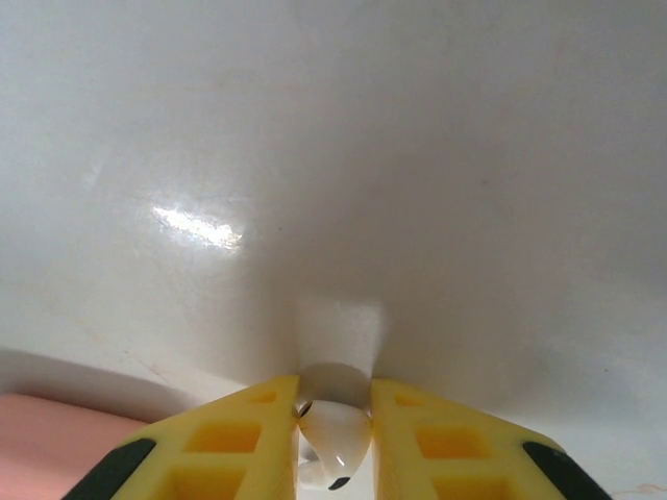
whether the spot at pixel (313,378) is farther from the viewer than the spot at pixel (377,182)
yes
Please determine how far apart the spot at pixel (108,396) and the spot at pixel (545,384) are. No need to be exact.
104 mm
Is the spot at pixel (108,396) further back in the scene than the spot at pixel (99,249)?
yes
I want to know how far the spot at pixel (545,384) is from the camera. No need to be exact.
85 mm
Which sits further from the lens, the spot at pixel (117,403) or the spot at pixel (323,143)?
the spot at pixel (117,403)
How far apart, point to point, are the spot at pixel (323,143) and the spot at pixel (377,182)? No need to be exact.
11 mm
